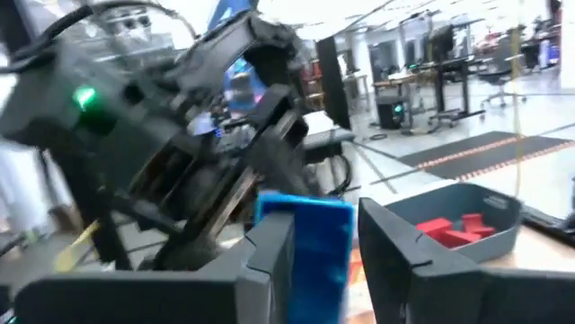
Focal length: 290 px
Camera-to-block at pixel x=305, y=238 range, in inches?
Roughly 3.7 inches

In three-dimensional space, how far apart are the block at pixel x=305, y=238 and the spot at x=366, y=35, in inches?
Roughly 208.6 inches

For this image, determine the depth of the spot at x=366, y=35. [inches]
Roughly 188.7 inches

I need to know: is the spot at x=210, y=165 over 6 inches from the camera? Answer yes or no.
Yes

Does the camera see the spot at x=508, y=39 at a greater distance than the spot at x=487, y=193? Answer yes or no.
Yes

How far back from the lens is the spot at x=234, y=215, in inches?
Roughly 8.9 inches

